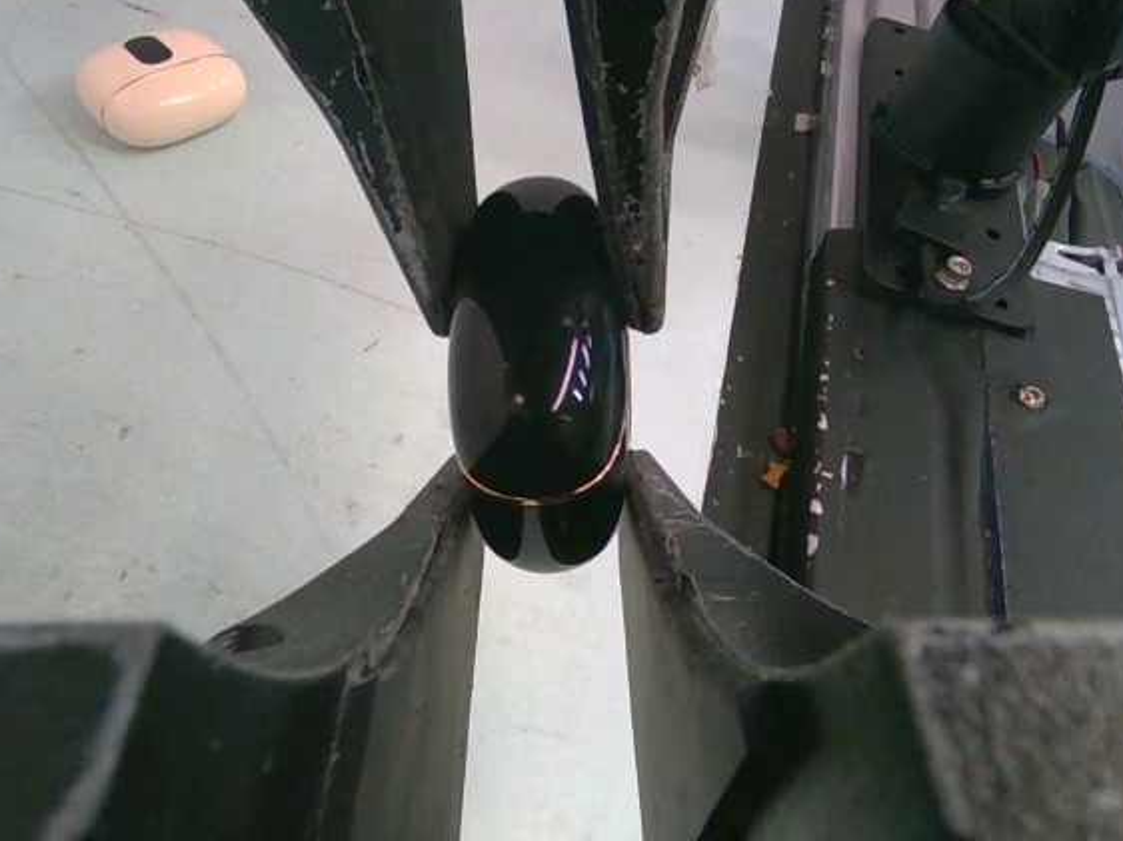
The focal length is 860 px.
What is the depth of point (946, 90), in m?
0.342
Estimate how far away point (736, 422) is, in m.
0.296
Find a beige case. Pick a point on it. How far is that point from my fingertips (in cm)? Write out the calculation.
Where the fingertips would meet: pixel (551, 466), depth ≈ 14.9 cm
Beige case: pixel (156, 102), depth ≈ 29.7 cm
Ahead = object depth − fingertip depth = 29.7 − 14.9 = 14.8 cm
Right of the fingertips ≈ -14.0 cm
Down from the fingertips ≈ -10.8 cm
Straight-line distance = √(ahead² + right² + down²) = √(14.8² + (-14.0)² + (-10.8)²) = 23.1 cm
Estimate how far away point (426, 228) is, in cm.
11.4
